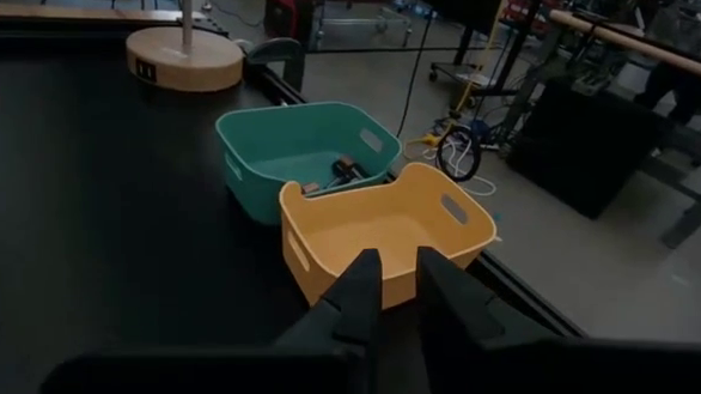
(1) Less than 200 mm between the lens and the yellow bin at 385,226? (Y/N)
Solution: N
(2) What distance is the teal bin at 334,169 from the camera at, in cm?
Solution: 40.2 cm
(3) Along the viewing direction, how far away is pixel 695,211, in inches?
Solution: 81.7 in
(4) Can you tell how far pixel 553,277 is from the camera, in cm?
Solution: 165.8 cm
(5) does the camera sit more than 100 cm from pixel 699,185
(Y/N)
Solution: Y
